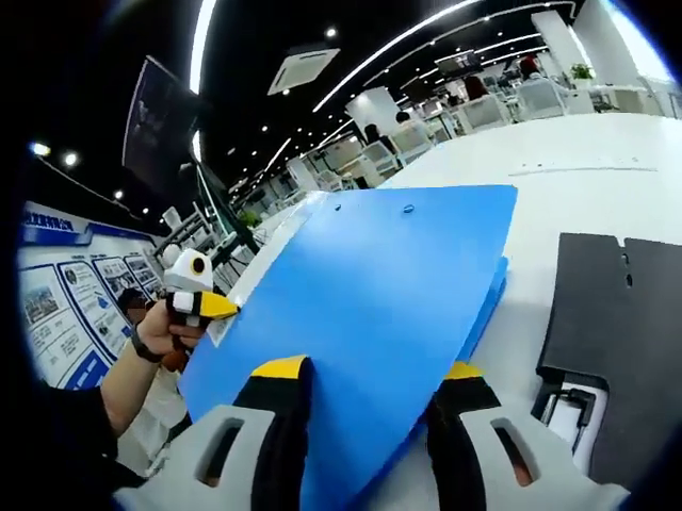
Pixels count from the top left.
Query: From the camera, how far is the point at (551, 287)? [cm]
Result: 13.0 centimetres
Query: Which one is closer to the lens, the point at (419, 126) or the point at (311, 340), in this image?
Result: The point at (311, 340)
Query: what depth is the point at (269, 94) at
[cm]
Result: 251.9 centimetres
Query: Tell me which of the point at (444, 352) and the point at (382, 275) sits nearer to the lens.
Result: The point at (444, 352)
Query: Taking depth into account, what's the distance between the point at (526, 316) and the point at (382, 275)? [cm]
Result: 11.2 centimetres
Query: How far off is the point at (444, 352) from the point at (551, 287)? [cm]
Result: 12.2 centimetres
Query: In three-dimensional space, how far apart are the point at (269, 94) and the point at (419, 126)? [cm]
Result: 230.1 centimetres
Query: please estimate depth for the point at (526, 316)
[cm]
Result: 12.9 centimetres
